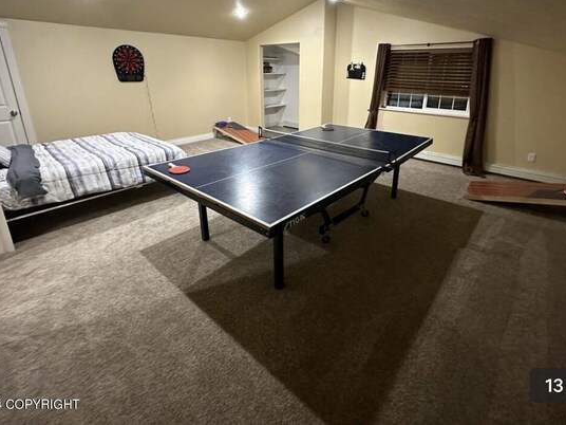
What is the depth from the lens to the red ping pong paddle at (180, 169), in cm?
232.8
